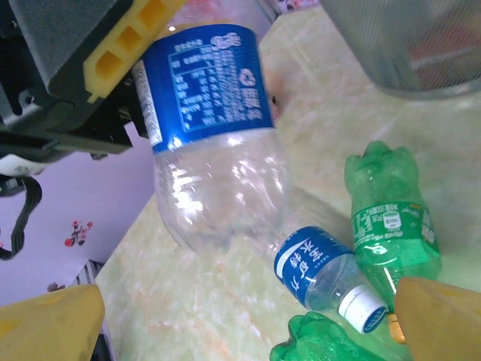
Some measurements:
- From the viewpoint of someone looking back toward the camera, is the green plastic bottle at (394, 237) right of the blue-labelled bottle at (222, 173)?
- no
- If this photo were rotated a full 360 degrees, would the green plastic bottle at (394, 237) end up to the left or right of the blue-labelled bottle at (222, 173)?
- right
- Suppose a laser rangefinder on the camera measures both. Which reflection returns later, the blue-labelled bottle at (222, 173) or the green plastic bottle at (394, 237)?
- the green plastic bottle
